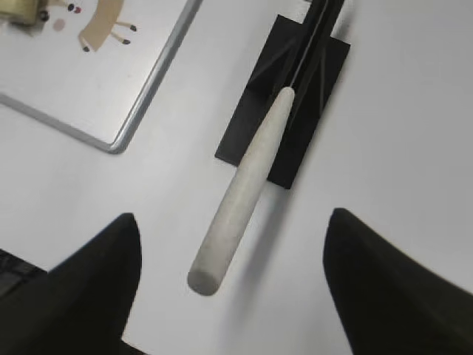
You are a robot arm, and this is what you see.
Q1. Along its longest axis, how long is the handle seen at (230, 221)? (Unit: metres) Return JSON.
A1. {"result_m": 0.128}

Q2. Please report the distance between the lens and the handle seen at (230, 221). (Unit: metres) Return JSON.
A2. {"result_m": 0.196}

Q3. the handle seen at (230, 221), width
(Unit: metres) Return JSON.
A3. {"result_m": 0.018}

